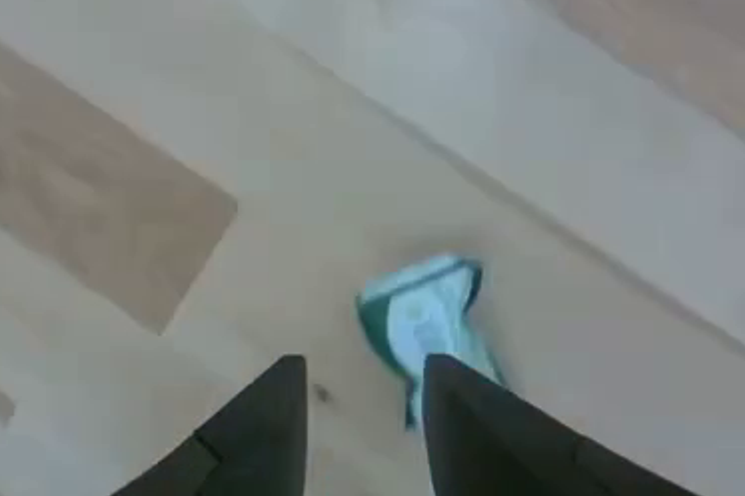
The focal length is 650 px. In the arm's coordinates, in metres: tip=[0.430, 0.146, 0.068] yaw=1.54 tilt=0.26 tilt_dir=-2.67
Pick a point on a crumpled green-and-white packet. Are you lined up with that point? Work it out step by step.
Crumpled green-and-white packet: at (424, 329)
Spot straight below the gripper: (374, 304)
Error right in the image ~ 0.013 m
Error up in the image ~ -0.006 m
Image right, in the arm's axes = (cos(yaw), sin(yaw)) = (cos(1.54), sin(1.54)) = (0.031, 1.000)
Image up, in the arm's axes = (-sin(yaw), cos(yaw)) = (-1.000, 0.031)
Move = error right * image right + error up * image up = 0.013 * (0.031, 1.000) + (-0.006) * (-1.000, 0.031) = (0.006, 0.013) m
New position = tip + move = (0.430, 0.146) + (0.006, 0.013) = (0.436, 0.159) m
Length of the move = sqrt(0.006**2 + 0.013**2) = 0.014 m
Lined up (within 0.02 m)? 0.014 < 0.02, so yes
